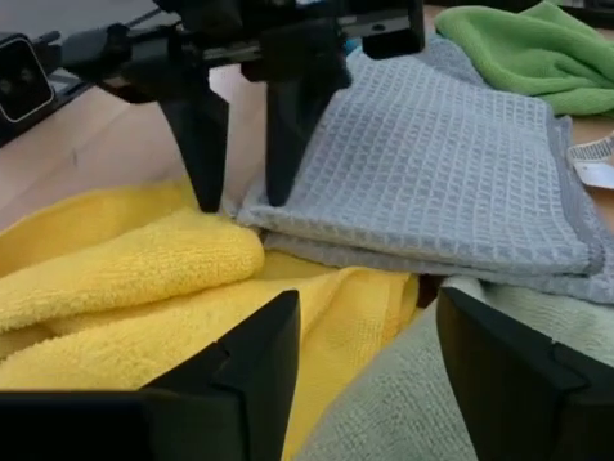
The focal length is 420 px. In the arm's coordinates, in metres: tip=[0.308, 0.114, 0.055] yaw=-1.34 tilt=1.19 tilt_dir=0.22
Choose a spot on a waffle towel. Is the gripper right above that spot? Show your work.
Waffle towel: pixel (393, 420)
Where the gripper would land: (354, 378)
Error right in the image ≈ 0.011 m
Error up in the image ≈ -0.014 m
Image right, in the arm's axes = (cos(yaw), sin(yaw)) = (cos(-1.34), sin(-1.34)) = (0.229, -0.973)
Image up, in the arm's axes = (-sin(yaw), cos(yaw)) = (0.973, 0.229)
Move = error right · image right + error up · image up = 0.011 · (0.229, -0.973) + (-0.014) · (0.973, 0.229) = (-0.011, -0.014) m
Goal = tip + move = (0.308, 0.114) + (-0.011, -0.014) = (0.297, 0.100) m
Length of the move = √((-0.011)² + (-0.014)²) = 0.018 m
Lined up (within 0.02 m)? 0.018 < 0.02, so yes
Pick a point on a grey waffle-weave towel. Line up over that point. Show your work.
Grey waffle-weave towel: pixel (438, 191)
Where the gripper would land: (354, 378)
Error right in the image ≈ 0.044 m
Error up in the image ≈ 0.096 m
Image right, in the arm's axes = (cos(yaw), sin(yaw)) = (cos(-1.34), sin(-1.34)) = (0.229, -0.973)
Image up, in the arm's axes = (-sin(yaw), cos(yaw)) = (0.973, 0.229)
Move = error right · image right + error up · image up = 0.044 · (0.229, -0.973) + 0.096 · (0.973, 0.229) = (0.103, -0.021) m
Goal = tip + move = (0.308, 0.114) + (0.103, -0.021) = (0.411, 0.093) m
Length of the move = √(0.103² + (-0.021)²) = 0.105 m
Already lined up (within 0.02 m)? 0.105 ≥ 0.02, so no
